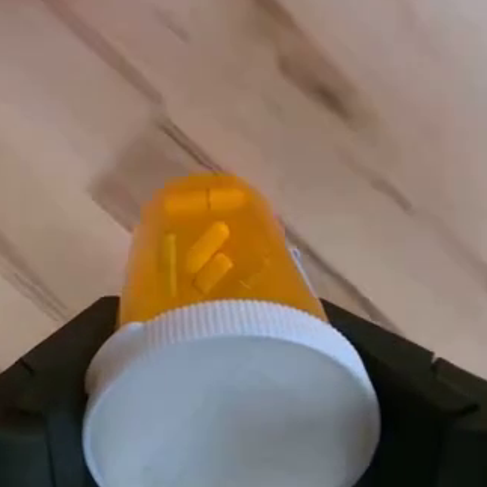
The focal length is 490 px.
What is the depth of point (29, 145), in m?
0.169
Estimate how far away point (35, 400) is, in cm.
6.3
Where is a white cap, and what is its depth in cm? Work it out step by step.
Pixel: (232, 418)
Edges: (89, 401), (376, 401)
Size in pixels = 376 - 89 = 287 px
Physical size ~ 4.0 cm
Depth = focal length * physical size / size in pixels = 490 * 4.0 / 287 = 6.8 cm
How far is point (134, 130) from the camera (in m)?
0.163
